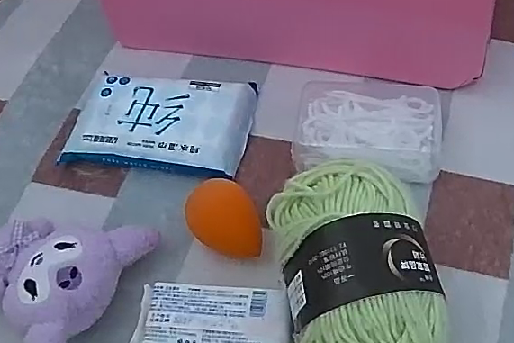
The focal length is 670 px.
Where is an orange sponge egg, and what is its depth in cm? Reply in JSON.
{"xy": [222, 217], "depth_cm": 37.1}
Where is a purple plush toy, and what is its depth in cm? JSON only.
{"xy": [64, 275], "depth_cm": 35.5}
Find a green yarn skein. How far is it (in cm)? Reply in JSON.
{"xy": [361, 280], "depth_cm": 30.3}
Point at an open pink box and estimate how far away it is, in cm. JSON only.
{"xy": [301, 10], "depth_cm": 41.6}
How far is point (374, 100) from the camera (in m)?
0.414
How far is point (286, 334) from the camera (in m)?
0.345
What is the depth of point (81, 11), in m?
0.524
